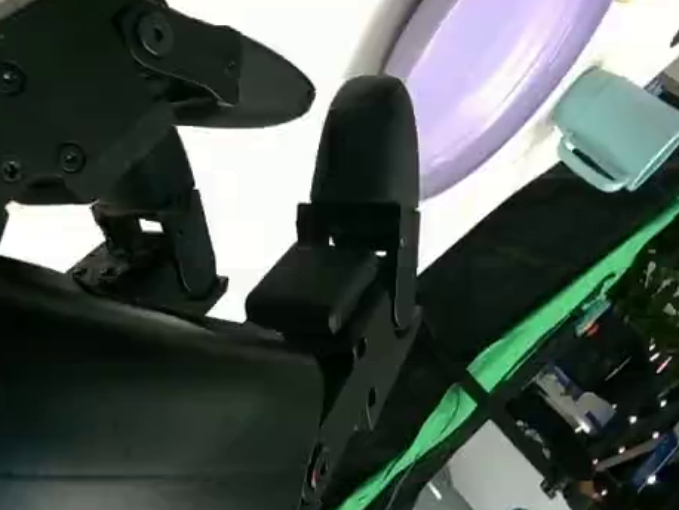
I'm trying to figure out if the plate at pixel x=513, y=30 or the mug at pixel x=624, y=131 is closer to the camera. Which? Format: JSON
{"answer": "plate"}

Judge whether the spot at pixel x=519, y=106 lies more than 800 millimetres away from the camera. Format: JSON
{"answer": false}

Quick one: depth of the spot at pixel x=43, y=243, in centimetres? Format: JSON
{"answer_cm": 21.2}

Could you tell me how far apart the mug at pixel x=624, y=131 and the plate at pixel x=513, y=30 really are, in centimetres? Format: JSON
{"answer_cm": 19.9}

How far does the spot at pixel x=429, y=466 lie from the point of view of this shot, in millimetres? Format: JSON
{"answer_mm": 1118}

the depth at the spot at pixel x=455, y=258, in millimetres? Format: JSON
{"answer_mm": 976}

